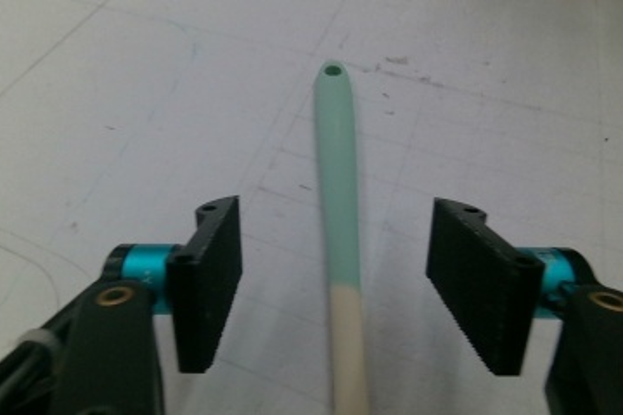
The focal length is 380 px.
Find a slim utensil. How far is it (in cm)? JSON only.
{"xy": [336, 173], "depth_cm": 13.5}
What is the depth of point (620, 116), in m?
0.157
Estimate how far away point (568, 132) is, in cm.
15.3
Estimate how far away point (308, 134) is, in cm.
15.5
